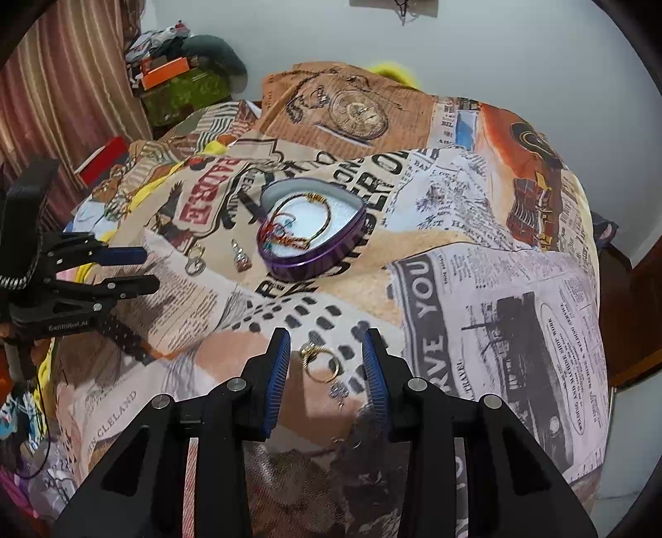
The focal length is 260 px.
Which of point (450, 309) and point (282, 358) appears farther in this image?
point (450, 309)

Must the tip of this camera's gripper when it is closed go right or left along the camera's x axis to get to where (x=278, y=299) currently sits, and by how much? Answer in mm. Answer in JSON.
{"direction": "left", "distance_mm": 35}

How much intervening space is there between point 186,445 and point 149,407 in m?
0.018

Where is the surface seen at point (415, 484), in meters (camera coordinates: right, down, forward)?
(0.021, 0.049, 0.041)

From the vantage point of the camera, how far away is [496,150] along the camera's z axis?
16.27 inches

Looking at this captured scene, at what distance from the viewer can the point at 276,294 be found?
0.216 meters

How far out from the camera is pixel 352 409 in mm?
127

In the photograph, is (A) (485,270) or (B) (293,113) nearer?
(A) (485,270)

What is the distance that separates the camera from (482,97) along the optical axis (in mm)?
830

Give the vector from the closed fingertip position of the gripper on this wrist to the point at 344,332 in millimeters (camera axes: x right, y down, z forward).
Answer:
(12, 0, 23)

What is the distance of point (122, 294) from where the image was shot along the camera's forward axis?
6.20 inches

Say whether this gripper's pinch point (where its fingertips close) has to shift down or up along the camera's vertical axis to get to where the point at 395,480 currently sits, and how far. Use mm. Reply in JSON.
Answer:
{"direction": "down", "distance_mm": 72}

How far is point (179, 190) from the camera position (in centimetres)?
28.3

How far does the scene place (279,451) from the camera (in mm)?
110

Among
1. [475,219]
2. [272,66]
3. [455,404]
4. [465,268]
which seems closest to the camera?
[455,404]

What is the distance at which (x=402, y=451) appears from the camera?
0.354 ft

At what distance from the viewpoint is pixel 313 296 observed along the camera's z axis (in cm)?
17.2

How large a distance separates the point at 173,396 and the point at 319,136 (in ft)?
1.512

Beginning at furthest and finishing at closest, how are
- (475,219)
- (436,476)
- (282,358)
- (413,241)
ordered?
(475,219)
(413,241)
(282,358)
(436,476)

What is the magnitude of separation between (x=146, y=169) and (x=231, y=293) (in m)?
0.753

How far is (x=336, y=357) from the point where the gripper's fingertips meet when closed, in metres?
0.022

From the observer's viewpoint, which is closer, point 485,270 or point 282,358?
point 282,358

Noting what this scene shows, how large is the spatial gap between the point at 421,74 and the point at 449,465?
4.573 feet

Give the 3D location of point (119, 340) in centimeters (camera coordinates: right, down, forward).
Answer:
(-19.1, 6.3, 17.8)

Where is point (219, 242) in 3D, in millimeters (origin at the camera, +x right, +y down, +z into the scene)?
(-111, -34, 258)

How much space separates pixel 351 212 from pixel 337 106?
0.365 meters

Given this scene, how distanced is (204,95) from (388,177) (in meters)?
1.525
